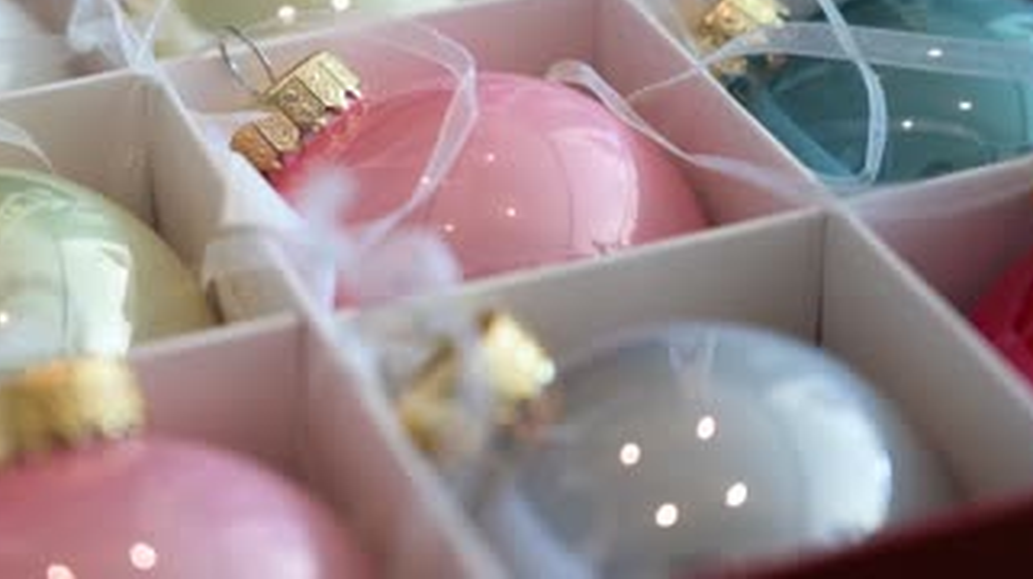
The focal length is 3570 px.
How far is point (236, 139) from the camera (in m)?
0.501
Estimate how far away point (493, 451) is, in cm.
43.5
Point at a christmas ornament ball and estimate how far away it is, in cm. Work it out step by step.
Pixel: (506, 175)
Opposite edges: (304, 149), (699, 204)
Size in pixels = √((699 − 304)² + (204 − 149)²) = 399 px
Real size ≈ 5.4 cm
Depth = focal length × real size / size in pixels = 3570 × 5.4 / 399 = 48.3 cm
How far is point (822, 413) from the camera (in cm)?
43.8
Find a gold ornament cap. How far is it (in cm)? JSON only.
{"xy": [53, 410], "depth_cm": 43.7}
